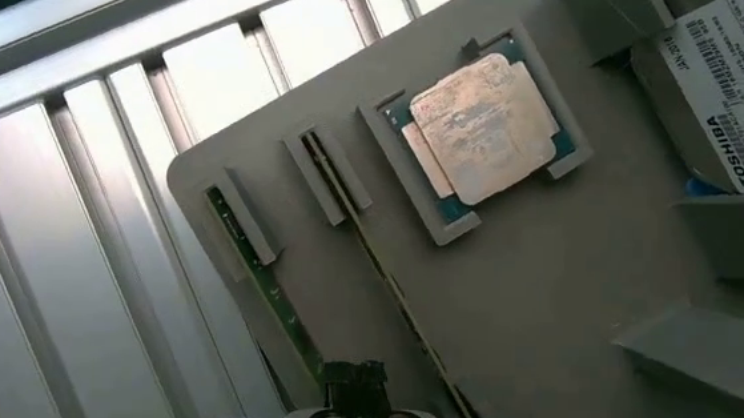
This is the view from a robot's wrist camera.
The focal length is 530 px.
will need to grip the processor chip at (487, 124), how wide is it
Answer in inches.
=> 1.7 inches.
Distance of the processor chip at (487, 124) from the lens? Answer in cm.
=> 18.0 centimeters.
